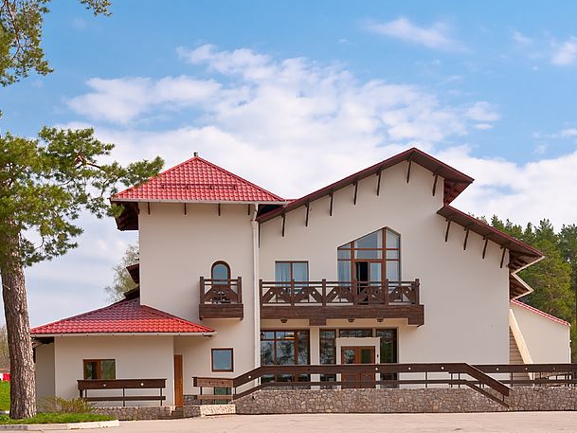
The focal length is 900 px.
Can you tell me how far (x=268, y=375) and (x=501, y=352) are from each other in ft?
30.2

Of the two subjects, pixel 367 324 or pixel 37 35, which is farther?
pixel 367 324

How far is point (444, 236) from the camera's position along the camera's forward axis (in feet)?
114

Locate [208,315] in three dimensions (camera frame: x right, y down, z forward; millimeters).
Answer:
(-2803, 3508, 31729)

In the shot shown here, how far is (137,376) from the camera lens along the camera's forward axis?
3006cm

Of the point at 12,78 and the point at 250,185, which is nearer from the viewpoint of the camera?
the point at 12,78

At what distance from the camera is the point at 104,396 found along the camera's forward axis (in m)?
29.5

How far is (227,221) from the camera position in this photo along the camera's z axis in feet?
108

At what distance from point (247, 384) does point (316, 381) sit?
2617 mm

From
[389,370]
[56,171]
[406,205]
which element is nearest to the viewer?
[56,171]

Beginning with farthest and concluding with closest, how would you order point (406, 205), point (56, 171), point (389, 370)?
point (406, 205) → point (389, 370) → point (56, 171)

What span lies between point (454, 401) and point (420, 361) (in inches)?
217

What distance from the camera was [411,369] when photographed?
2948cm

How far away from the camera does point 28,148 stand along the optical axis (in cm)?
2062

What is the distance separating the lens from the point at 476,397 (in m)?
28.6

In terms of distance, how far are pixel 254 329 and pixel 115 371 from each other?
521 cm

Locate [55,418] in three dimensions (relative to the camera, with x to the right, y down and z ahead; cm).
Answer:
(-555, 481, 2155)

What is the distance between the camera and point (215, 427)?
2111cm

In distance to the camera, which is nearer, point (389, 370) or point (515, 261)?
point (389, 370)

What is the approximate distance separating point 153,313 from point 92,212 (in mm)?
9887

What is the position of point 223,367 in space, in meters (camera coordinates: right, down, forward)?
(-2.34, 5.39, 32.18)

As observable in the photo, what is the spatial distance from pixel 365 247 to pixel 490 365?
650 centimetres

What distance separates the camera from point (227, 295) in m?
32.1
